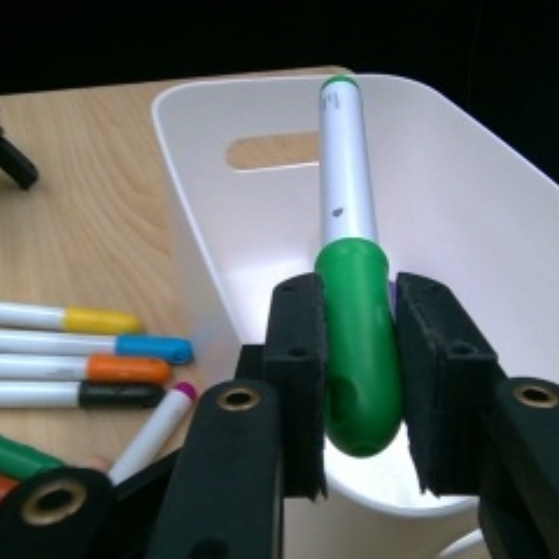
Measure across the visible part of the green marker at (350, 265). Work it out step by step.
True size ≈ 1.7 cm
Edges: (318, 268), (387, 263)
Apparent size = sqrt((387 - 318)^2 + (268 - 263)^2) = 69 px
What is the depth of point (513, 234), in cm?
28.8
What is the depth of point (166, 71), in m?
1.05
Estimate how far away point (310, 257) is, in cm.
40.4
